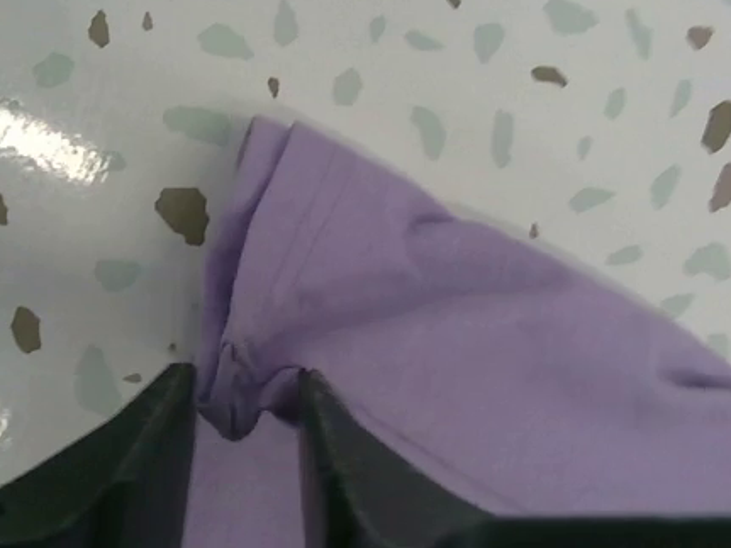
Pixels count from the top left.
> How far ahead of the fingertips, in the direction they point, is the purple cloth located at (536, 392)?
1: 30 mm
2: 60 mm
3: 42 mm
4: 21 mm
3: 42 mm
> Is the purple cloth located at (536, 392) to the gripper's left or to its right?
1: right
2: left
1: right
